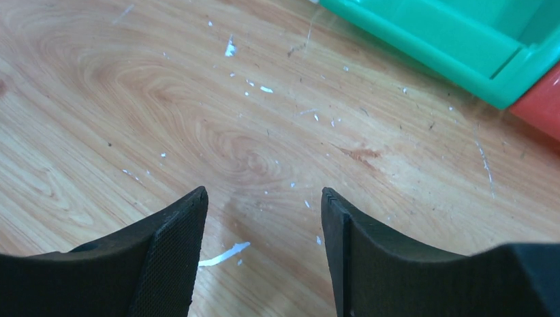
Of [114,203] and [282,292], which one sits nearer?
[282,292]

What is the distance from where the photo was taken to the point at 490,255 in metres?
0.039

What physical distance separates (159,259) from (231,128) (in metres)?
0.111

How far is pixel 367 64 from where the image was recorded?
194 mm

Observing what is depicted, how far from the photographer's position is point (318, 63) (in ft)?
0.644

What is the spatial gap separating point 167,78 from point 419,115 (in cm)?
16.8

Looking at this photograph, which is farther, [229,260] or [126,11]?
[126,11]

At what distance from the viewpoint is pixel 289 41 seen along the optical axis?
0.666ft

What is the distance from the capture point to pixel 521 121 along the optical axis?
0.575ft

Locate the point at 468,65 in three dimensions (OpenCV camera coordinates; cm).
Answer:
(9.6, -4.8, 15.0)

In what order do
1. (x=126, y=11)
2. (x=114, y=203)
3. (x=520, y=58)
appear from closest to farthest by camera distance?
(x=520, y=58)
(x=114, y=203)
(x=126, y=11)

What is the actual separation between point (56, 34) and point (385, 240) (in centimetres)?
27.2

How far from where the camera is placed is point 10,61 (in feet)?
0.709

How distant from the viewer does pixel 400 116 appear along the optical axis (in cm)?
18.1

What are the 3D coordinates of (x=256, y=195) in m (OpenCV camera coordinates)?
(-0.014, 0.022, 0.173)

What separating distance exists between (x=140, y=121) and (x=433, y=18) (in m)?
0.184

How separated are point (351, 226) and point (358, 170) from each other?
83 mm

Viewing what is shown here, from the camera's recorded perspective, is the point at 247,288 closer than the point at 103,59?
Yes

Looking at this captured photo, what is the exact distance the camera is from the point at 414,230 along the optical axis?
16.2cm

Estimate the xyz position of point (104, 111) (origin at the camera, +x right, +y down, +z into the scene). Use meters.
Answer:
(-0.120, -0.032, 0.198)

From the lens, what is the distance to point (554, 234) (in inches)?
6.15

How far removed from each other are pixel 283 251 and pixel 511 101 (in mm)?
140

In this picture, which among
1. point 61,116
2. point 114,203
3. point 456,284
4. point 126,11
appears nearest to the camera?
point 456,284
